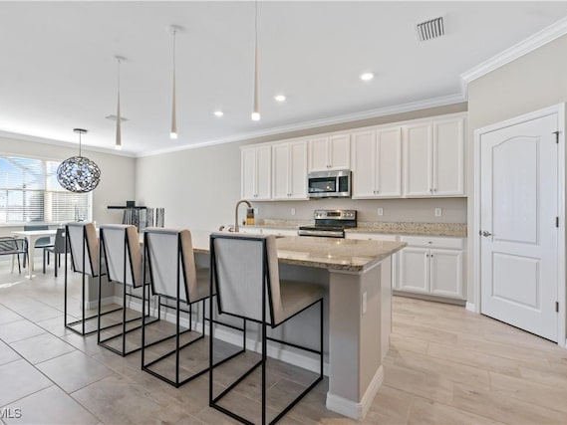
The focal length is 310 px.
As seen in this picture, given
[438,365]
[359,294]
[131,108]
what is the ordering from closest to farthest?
[359,294] < [438,365] < [131,108]

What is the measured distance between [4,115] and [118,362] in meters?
4.80

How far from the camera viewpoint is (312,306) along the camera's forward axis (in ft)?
6.90

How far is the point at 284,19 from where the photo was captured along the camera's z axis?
2.42 metres

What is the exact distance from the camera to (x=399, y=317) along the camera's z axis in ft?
11.0

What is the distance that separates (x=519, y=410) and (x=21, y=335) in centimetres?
377

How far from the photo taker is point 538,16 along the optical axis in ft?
8.19

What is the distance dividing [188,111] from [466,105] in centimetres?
383

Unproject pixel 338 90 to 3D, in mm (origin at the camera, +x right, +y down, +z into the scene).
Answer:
(671, -1518, 3869)

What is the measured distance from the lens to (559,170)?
270 cm

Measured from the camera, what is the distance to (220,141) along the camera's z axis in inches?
253

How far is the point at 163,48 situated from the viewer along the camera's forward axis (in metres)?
2.78

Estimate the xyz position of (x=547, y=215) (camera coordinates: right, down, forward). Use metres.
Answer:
(2.30, 0.03, 2.80)

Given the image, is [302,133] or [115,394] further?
[302,133]

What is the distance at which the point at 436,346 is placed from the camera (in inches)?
104

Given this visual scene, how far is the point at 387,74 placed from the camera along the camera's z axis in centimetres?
343

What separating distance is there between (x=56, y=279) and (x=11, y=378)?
3353 mm

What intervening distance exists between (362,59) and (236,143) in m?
3.56

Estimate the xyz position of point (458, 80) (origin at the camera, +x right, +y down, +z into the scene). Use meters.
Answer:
(1.99, -1.51, 3.62)

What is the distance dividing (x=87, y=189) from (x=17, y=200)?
2.70 m

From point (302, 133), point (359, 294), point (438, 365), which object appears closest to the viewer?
point (359, 294)

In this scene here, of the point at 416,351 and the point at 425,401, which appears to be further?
the point at 416,351

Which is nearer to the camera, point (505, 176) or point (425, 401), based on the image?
point (425, 401)
